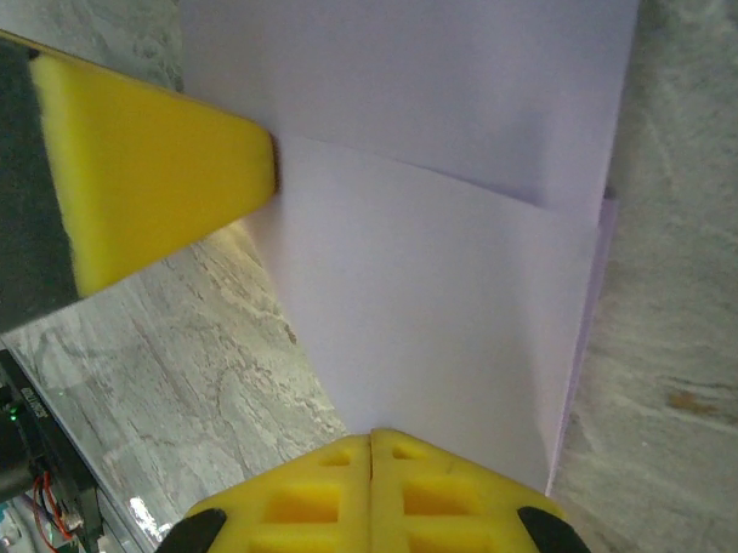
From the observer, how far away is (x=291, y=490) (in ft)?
0.233

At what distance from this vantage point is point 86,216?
0.070 m

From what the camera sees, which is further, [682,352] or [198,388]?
[198,388]

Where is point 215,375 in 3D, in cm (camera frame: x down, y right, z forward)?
(2.9, -4.5, 13.9)

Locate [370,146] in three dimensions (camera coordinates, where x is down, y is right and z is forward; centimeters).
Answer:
(-2.1, 0.0, 7.8)

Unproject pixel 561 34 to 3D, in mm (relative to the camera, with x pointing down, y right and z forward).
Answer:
(-28, 22, 55)

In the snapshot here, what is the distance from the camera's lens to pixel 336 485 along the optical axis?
7.0 centimetres

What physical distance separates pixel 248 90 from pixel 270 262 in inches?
1.42

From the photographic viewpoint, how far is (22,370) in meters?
0.378

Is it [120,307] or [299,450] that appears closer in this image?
[299,450]

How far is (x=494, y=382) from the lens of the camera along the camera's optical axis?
72mm

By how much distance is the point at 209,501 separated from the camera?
0.068 meters

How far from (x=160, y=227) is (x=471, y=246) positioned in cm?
5.0

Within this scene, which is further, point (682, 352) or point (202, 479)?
point (202, 479)

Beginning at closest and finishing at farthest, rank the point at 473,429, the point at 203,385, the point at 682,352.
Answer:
the point at 682,352, the point at 473,429, the point at 203,385

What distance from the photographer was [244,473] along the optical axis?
141 millimetres

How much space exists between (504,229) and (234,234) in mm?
70

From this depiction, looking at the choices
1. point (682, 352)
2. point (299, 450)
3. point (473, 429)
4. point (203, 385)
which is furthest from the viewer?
point (203, 385)

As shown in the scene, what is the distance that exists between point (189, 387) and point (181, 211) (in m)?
0.091

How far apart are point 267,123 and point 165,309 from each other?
8.3 cm

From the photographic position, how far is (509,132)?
0.202 ft

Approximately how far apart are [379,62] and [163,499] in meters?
0.204

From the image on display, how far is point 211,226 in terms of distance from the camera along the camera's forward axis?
8.4 centimetres
